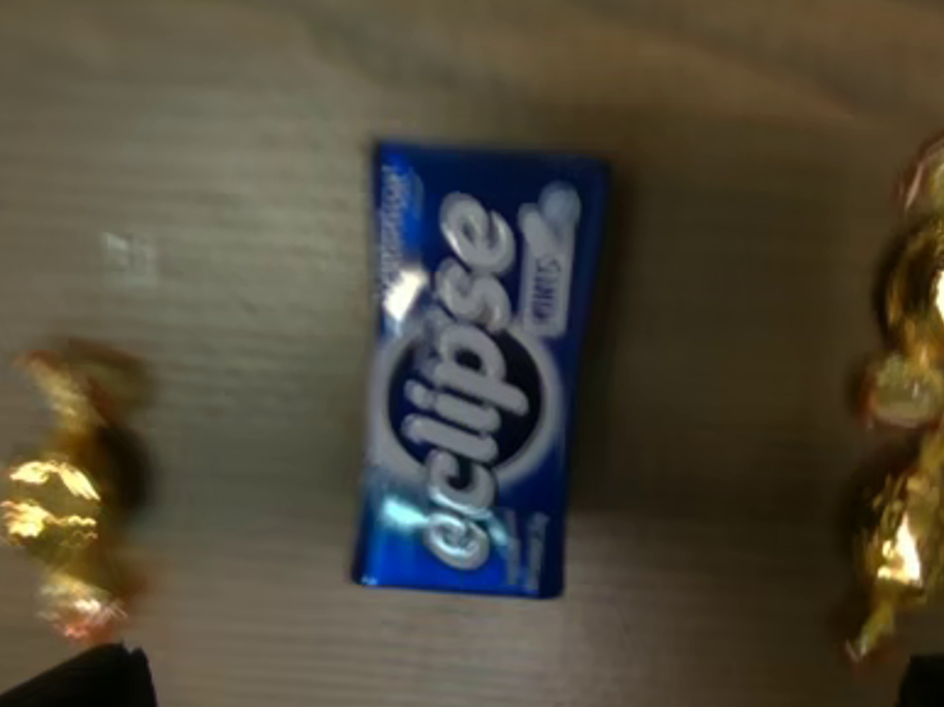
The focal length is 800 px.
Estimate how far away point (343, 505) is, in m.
0.164
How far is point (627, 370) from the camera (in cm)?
16.1
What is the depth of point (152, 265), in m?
0.155
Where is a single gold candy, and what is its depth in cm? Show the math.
Position in the image: (69, 497)
Endpoints: (61, 630), (82, 342)
Apparent span = sqrt((82 - 61)^2 + (630 - 342)^2) = 289 px
Real span: about 5.8 cm
Depth = focal length * real span / apparent span = 800 * 5.8 / 289 = 16.1 cm
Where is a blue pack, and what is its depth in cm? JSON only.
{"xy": [483, 399], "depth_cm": 13.4}
